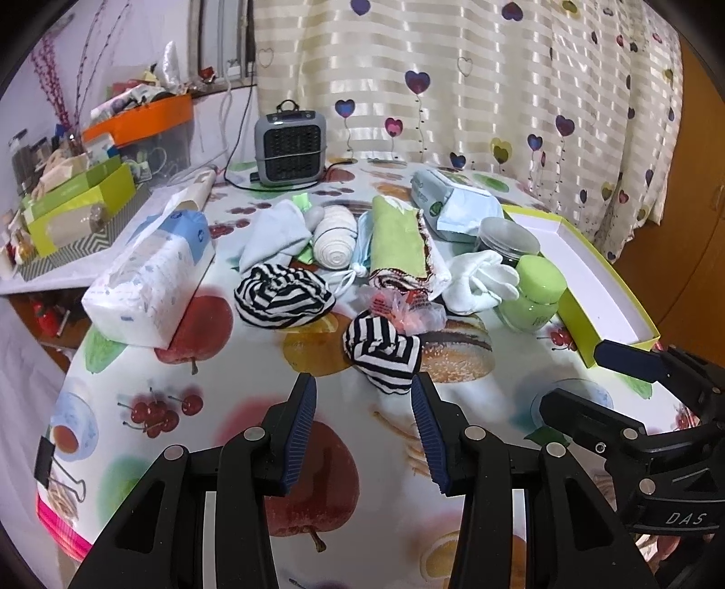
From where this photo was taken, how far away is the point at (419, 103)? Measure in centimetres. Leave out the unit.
54.4

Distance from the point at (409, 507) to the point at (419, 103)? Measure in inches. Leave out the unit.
29.8

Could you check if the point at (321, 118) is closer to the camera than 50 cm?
yes

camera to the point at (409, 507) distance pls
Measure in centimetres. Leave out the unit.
13.5

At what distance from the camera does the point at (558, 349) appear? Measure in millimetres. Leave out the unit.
225

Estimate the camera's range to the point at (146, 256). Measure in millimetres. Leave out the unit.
181

